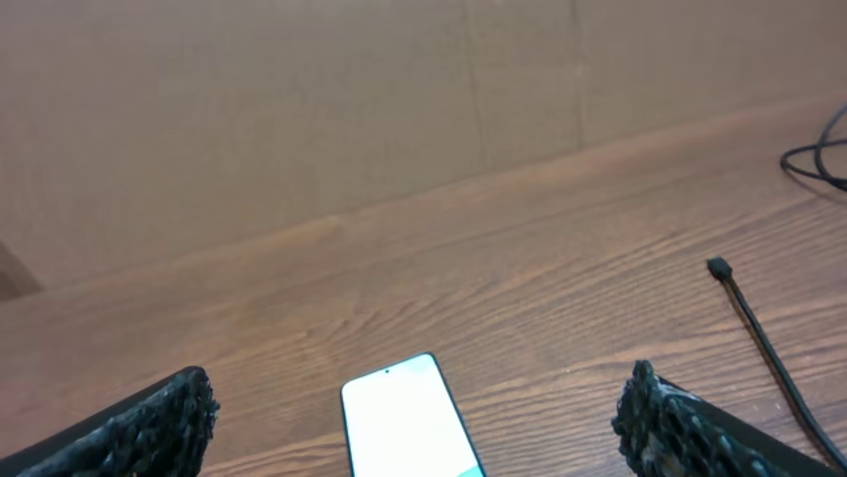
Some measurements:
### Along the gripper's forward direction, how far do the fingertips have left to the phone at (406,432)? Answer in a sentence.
Projected onto the approach axis, the distance from the fingertips to the phone at (406,432) comes to 0.124 meters.

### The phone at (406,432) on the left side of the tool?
Yep

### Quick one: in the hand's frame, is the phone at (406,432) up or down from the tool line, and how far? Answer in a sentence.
In the gripper's own frame, the vertical correction needed to align with the phone at (406,432) is 0.163 meters down.

